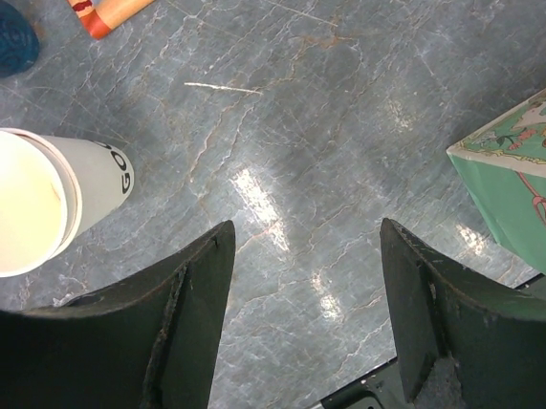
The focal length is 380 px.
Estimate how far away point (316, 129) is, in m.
0.343
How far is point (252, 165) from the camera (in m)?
0.346
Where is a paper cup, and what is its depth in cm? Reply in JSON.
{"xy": [32, 196], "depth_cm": 21.8}
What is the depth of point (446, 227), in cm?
36.0
